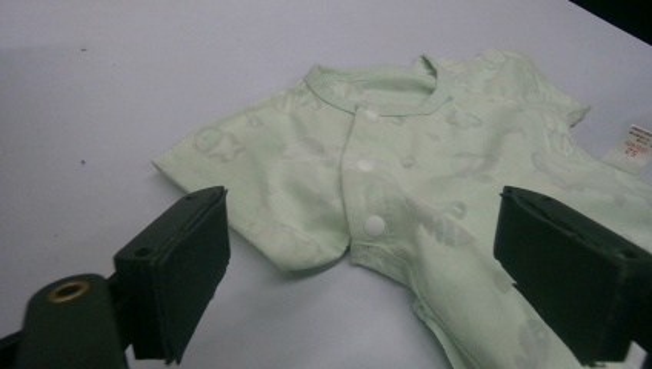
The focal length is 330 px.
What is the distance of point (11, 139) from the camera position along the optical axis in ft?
0.524

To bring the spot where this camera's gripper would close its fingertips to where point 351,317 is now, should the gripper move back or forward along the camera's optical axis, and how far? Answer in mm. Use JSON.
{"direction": "forward", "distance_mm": 23}

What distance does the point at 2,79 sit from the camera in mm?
182

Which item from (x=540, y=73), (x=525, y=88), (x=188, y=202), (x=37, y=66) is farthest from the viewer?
(x=540, y=73)

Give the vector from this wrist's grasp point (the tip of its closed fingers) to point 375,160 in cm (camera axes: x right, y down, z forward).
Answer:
(1.7, -2.0, 6.8)

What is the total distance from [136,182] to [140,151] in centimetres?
2.0

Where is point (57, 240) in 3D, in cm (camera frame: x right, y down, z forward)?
(-10.9, 2.3, 13.4)

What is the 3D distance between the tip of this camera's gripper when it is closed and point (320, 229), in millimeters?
47

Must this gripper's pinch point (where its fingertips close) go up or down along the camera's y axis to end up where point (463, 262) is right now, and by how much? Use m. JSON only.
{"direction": "down", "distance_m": 0.023}

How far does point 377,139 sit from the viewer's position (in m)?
0.193

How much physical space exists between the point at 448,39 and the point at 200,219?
0.304 meters

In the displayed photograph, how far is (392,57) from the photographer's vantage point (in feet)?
0.877

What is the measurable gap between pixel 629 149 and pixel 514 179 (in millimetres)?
108

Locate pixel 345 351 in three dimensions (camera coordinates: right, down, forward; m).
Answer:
(0.007, 0.064, 0.128)

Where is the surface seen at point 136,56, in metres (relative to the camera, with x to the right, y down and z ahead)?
(-0.123, -0.083, 0.213)

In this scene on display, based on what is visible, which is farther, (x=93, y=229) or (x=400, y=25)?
(x=400, y=25)

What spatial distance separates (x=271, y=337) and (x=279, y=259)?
32 mm

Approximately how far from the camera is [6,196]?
142 millimetres

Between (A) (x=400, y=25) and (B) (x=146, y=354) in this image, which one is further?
(A) (x=400, y=25)

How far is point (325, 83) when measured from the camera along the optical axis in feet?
0.737

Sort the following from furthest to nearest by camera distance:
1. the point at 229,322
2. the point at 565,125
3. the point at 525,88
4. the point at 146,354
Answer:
the point at 525,88
the point at 565,125
the point at 229,322
the point at 146,354

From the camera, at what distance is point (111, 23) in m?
0.229

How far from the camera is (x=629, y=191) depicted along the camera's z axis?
18.9cm

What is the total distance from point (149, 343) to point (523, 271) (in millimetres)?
86

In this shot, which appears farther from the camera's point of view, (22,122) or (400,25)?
(400,25)

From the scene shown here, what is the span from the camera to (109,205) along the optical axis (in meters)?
0.148

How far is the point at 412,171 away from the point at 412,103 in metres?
0.069
